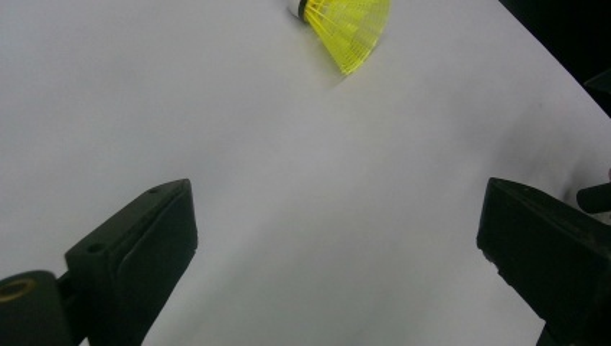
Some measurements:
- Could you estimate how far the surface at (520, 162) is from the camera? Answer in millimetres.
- 306 millimetres
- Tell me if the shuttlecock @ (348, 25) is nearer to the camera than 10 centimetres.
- no
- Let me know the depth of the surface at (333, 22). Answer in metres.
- 0.241 metres
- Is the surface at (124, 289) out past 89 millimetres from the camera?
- no
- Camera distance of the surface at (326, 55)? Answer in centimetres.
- 27.2 centimetres
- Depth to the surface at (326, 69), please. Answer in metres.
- 0.267 metres
